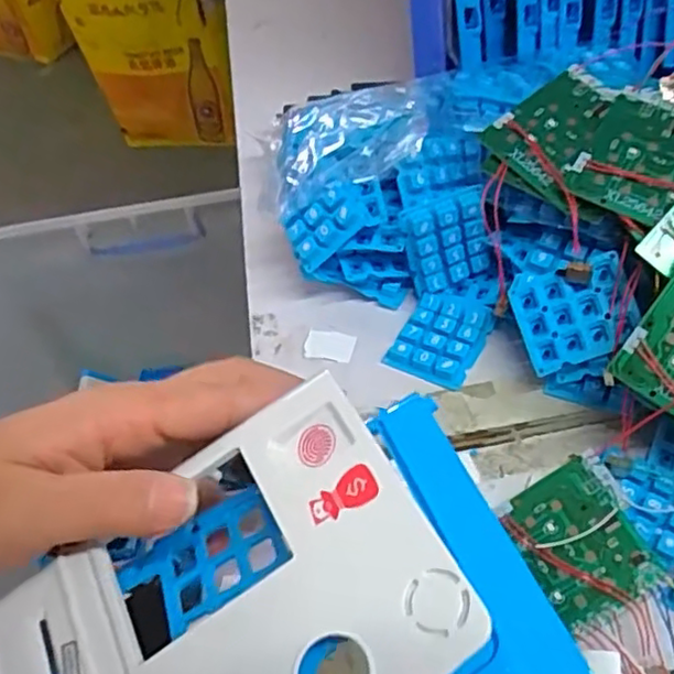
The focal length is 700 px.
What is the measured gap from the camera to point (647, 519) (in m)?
0.330

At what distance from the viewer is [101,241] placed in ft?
3.477

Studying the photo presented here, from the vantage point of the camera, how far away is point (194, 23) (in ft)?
4.907

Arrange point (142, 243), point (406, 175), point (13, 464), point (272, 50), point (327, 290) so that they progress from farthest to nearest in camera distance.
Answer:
point (142, 243), point (272, 50), point (327, 290), point (406, 175), point (13, 464)

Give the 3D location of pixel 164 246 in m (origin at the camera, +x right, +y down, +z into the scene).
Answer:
(-0.251, -0.132, 1.067)

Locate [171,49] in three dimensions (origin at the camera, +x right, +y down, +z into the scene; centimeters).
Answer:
(-34.5, -60.5, 155.0)

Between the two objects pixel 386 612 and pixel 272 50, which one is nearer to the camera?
pixel 386 612

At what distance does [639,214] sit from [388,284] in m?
0.151

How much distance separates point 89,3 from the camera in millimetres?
1496

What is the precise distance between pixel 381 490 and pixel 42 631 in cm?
12.1

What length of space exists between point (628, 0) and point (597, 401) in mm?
304

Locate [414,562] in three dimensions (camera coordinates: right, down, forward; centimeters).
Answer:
(2.3, 6.5, 19.7)

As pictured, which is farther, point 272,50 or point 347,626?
point 272,50

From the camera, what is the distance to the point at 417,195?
16.00 inches

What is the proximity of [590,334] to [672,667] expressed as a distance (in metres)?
0.161

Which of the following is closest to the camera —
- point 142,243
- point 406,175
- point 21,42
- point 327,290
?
point 406,175

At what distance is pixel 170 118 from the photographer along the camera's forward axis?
171.0 cm

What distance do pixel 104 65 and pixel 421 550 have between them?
5.615ft

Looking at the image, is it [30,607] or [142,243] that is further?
[142,243]

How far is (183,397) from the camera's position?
25.6 centimetres

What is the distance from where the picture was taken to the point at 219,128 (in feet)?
5.526

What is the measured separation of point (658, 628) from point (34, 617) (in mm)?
251

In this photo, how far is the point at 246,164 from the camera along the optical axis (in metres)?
0.552
